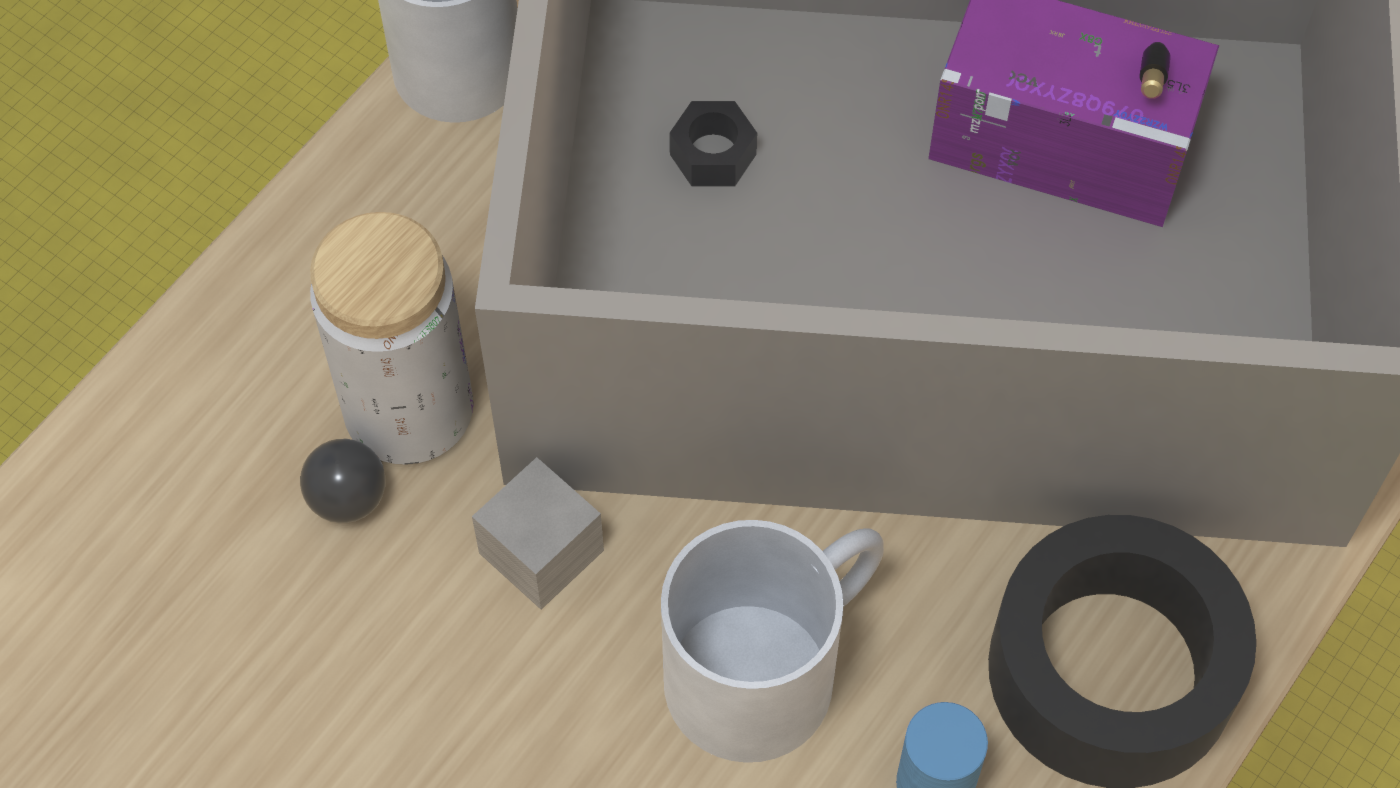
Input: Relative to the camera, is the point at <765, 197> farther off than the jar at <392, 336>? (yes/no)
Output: Yes.
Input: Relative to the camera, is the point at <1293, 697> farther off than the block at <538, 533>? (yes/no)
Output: Yes.
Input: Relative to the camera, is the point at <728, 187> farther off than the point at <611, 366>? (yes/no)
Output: Yes.
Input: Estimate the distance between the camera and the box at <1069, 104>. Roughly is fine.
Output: 118 cm.
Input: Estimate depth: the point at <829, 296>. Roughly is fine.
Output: 122 cm.
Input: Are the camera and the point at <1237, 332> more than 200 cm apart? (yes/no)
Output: No.
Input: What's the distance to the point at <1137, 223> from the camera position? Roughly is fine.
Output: 124 cm.
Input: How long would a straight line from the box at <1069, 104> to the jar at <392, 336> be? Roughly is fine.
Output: 35 cm.
